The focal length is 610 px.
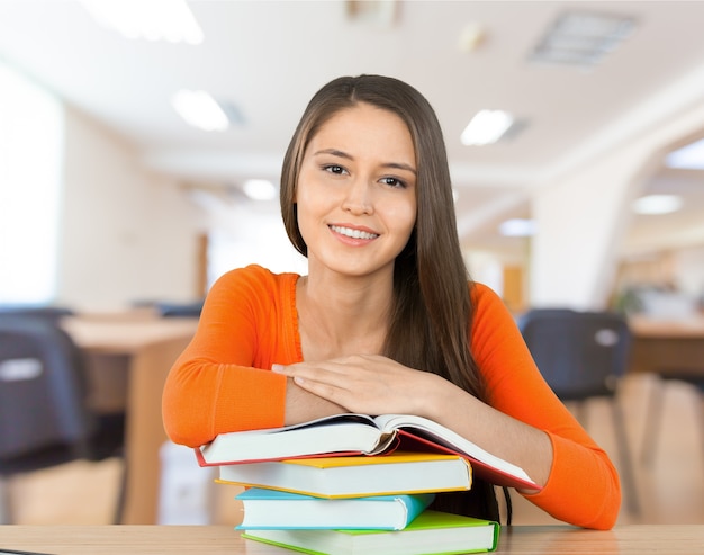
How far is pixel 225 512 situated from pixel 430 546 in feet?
6.28

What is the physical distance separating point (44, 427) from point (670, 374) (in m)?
2.51

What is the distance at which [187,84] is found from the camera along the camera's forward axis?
3.82m

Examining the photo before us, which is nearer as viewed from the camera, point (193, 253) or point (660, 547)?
point (660, 547)

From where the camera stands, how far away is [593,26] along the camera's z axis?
296 centimetres

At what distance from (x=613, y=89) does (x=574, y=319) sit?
111 inches

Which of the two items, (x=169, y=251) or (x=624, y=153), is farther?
(x=169, y=251)

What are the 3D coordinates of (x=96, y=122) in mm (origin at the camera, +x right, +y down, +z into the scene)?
(-2152, -1306, 5102)

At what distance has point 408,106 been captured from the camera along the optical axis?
24.3 inches

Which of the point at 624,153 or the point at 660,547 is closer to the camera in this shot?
the point at 660,547

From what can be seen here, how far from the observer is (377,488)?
14.7 inches

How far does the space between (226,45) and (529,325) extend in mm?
2167

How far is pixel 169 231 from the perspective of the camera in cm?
727

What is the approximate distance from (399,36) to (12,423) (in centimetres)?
139

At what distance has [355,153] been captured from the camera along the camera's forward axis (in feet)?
2.04

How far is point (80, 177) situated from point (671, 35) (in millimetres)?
4616

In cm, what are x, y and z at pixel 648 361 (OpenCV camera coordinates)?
(130, 37, 267)

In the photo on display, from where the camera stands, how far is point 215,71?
141 inches

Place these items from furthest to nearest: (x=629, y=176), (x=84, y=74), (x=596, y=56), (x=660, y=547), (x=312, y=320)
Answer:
1. (x=629, y=176)
2. (x=84, y=74)
3. (x=596, y=56)
4. (x=312, y=320)
5. (x=660, y=547)

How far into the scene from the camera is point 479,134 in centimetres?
86

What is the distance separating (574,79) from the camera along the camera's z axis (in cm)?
398

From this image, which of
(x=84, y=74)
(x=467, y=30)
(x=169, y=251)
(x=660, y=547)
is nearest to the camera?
(x=660, y=547)

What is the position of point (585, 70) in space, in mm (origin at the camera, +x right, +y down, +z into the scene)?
(1453, -1288, 3775)
